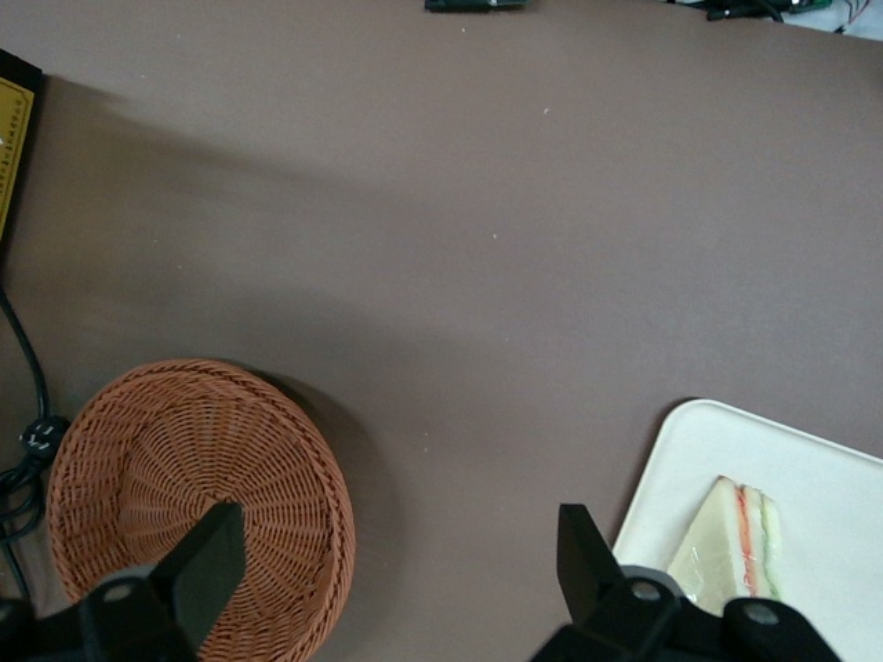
[request] How far to the side of the end effector does the basket at x=193, y=483 lie in millimetres? Answer in JSON. Positive means left.
[reply] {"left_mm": 224}
[request] How far to the side of the end effector does the tray at x=828, y=476 lie in millimetres? Answer in JSON. Positive means left.
[reply] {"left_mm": -318}
[request] Distance of the basket at x=193, y=483 from the lens in millimetres? Answer in JSON.
[reply] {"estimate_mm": 505}
[request] How far ahead along the tool axis is the tray at x=828, y=476 from the TCP in millimetres? Answer in JSON.
[reply] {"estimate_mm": 244}
